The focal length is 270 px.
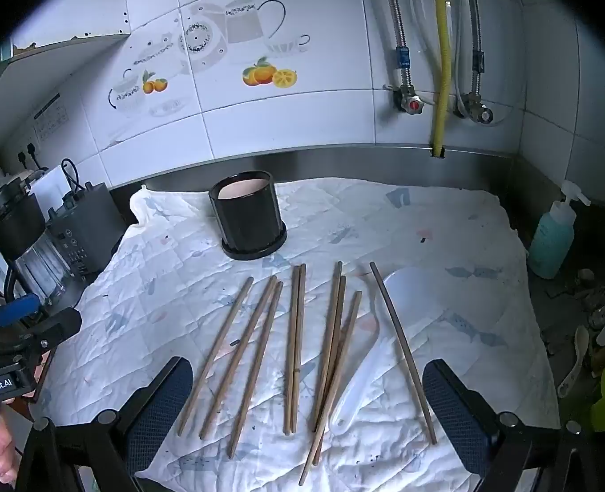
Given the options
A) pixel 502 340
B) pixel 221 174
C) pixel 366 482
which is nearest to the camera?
pixel 366 482

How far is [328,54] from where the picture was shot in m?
0.396

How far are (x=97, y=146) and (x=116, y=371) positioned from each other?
1.869 feet

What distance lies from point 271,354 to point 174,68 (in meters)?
0.549

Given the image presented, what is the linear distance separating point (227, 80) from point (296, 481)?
1.976ft

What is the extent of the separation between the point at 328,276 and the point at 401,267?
10.6cm

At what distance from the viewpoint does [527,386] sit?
0.193 metres

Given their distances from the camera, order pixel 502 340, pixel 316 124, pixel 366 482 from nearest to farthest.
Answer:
pixel 366 482 < pixel 502 340 < pixel 316 124

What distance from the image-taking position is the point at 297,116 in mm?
478

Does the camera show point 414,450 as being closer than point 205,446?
Yes

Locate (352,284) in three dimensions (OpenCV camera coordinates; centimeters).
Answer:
(6.7, 5.1, 35.8)

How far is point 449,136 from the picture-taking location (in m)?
0.450

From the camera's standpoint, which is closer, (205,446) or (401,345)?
(205,446)

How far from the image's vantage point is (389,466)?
0.549ft

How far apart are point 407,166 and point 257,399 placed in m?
0.462

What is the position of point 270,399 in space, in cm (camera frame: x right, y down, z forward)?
(-3.3, 15.3, 24.2)

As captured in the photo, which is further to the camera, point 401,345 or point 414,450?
point 401,345

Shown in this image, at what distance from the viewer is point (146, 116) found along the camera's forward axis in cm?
48.5

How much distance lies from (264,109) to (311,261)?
0.306m

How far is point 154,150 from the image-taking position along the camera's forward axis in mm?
538

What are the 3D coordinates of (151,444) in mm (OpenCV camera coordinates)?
(-51, 63, 61)

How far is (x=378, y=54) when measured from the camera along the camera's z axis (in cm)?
38.3

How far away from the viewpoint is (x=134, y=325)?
0.345m
